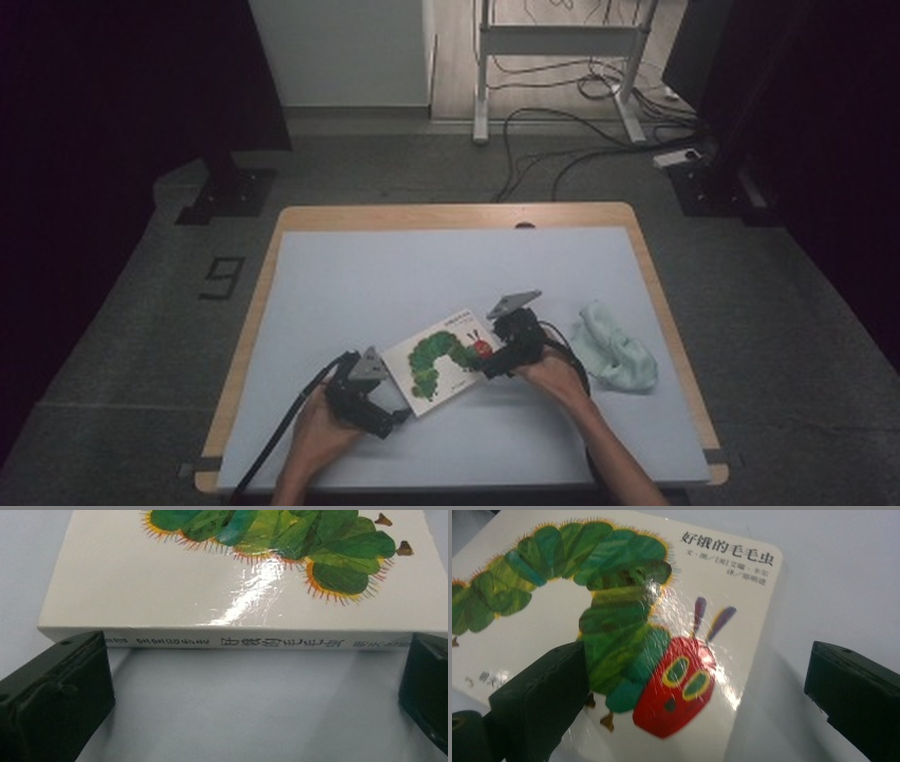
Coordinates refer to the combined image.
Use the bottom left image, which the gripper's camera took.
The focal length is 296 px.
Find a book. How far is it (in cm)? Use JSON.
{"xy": [256, 566], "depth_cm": 9.7}
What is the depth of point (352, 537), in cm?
10.3
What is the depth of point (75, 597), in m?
0.091
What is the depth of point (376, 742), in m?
0.091
